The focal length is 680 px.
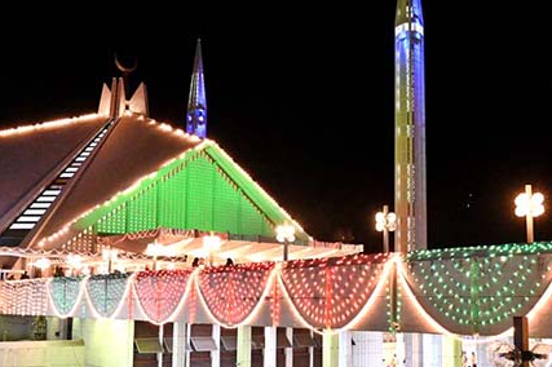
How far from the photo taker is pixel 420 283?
35.9ft

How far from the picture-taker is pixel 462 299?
10257 millimetres

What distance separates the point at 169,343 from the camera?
2440cm

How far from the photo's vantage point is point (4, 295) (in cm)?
2502

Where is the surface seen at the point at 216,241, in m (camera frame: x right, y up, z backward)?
(-2.00, -1.97, -23.18)

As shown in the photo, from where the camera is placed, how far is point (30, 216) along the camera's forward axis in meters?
33.6

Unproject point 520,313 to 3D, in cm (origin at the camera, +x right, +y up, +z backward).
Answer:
(351, -186, -945)

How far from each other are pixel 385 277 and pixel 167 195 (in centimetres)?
2442

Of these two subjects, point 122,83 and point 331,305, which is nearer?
point 331,305

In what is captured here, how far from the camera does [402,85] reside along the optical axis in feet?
77.2

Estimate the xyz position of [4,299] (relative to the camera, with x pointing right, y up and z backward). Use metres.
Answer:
(-9.75, -4.21, -25.03)

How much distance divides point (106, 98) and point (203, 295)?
32.3m

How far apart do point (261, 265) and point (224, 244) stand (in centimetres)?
1266

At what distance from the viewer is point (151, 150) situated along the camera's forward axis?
37352mm

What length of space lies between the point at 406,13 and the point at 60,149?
77.3 ft

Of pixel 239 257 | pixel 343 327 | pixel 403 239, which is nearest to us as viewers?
pixel 343 327

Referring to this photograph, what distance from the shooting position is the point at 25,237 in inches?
1256

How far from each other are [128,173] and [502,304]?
27360 mm

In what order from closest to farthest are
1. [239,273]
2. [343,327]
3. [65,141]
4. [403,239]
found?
1. [343,327]
2. [239,273]
3. [403,239]
4. [65,141]

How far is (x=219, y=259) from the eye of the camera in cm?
3110

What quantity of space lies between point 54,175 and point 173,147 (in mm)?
6294

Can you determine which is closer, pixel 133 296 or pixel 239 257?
pixel 133 296

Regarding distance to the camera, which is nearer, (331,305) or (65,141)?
(331,305)
